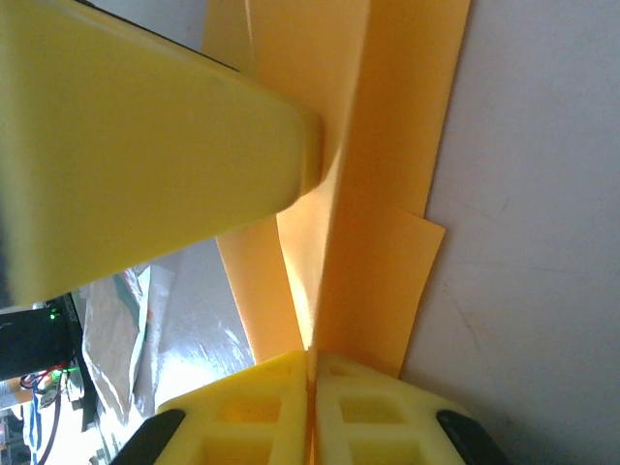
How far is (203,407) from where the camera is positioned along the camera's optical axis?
2.54 inches

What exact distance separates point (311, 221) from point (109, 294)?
20.6cm

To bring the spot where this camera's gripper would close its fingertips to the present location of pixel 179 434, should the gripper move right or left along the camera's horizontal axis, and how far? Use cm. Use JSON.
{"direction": "left", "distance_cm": 2.1}

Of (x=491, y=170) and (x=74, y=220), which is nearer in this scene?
(x=74, y=220)

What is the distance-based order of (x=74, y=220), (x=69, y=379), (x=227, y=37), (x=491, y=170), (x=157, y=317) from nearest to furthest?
(x=74, y=220)
(x=491, y=170)
(x=227, y=37)
(x=157, y=317)
(x=69, y=379)

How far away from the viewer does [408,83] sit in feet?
0.240

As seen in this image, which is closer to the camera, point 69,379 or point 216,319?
point 216,319

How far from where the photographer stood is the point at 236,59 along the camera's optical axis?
0.375 ft

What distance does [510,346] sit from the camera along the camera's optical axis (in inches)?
2.54

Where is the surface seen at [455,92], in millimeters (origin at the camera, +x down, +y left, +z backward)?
(-26, -27, -69)

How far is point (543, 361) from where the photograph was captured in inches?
2.39

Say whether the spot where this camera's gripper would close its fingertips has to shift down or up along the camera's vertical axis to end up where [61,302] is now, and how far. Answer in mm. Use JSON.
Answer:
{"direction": "down", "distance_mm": 37}

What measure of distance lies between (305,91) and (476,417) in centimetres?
7.7

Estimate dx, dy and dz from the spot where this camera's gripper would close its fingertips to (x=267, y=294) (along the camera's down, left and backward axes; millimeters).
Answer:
(-15, 13, -19)

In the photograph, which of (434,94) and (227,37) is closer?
(434,94)

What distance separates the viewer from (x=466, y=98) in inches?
2.68

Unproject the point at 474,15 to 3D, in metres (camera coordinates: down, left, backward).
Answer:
(-0.038, -0.029, -0.066)

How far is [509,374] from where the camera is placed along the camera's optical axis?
6.5cm

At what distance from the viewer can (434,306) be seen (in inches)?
2.96

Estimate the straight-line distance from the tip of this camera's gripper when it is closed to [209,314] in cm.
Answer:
7.0

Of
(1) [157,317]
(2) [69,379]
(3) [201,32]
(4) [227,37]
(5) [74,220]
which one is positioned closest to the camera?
(5) [74,220]

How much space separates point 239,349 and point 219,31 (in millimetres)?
107

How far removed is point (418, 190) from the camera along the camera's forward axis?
0.075m

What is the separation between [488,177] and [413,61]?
2.6 cm

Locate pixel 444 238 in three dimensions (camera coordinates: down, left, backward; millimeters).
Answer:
(1, -26, -73)
